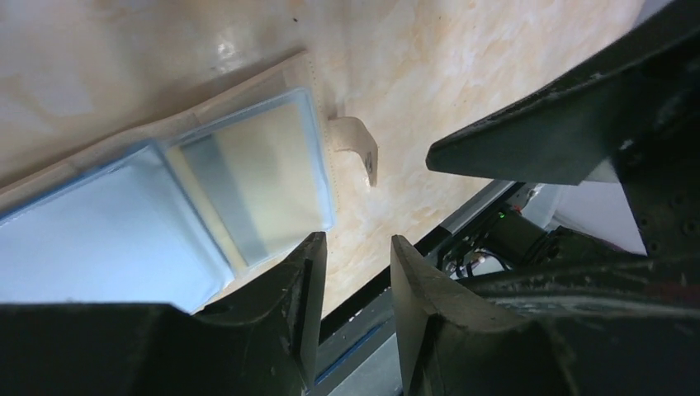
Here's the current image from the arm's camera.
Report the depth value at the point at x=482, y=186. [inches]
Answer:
~15.4 in
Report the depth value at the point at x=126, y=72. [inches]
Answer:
~4.6 in
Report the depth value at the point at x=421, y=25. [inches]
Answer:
~7.7 in
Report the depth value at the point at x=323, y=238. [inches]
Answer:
~5.5 in
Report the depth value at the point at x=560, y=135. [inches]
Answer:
~4.7 in
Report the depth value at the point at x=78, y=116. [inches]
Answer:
~4.5 in
